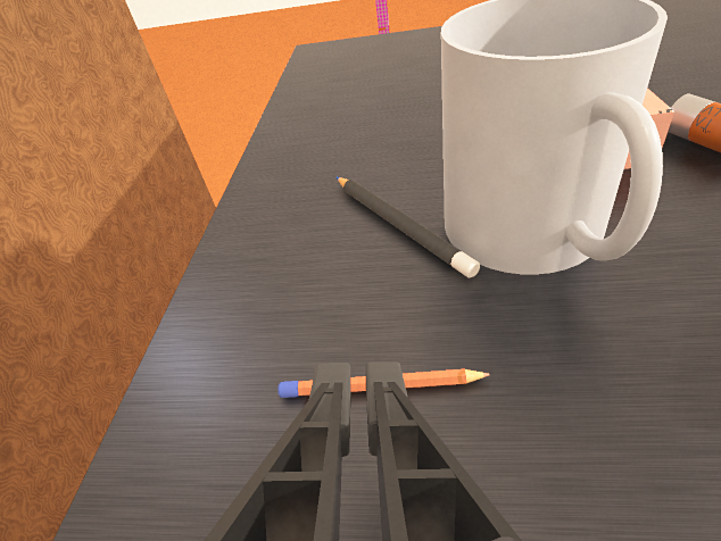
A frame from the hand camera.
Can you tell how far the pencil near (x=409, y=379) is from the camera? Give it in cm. 20.0
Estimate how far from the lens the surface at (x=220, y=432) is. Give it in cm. 20.1
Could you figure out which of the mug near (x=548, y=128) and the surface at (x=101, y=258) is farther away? surface at (x=101, y=258)
